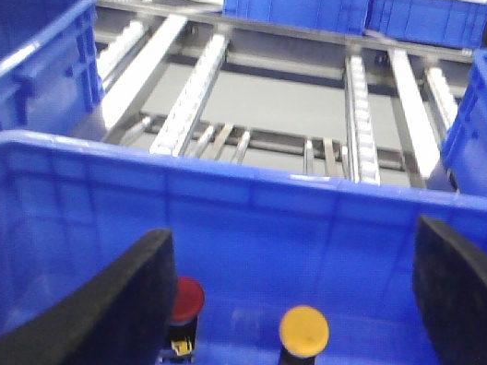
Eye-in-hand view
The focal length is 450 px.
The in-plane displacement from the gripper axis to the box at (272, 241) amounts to 1.3 centimeters to the left and 14.8 centimeters down.
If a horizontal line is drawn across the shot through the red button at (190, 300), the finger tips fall above it.
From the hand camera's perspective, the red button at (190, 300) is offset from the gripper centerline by 17.0 centimeters down.
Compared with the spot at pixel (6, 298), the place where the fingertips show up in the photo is higher.
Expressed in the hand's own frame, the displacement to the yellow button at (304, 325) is 1.2 centimeters to the right, 18.2 centimeters down and 16.9 centimeters forward.
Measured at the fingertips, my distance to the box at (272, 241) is 27.2 centimeters.
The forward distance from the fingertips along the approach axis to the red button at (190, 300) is 18.4 centimeters.
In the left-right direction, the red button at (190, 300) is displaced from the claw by 7.5 centimeters to the left.
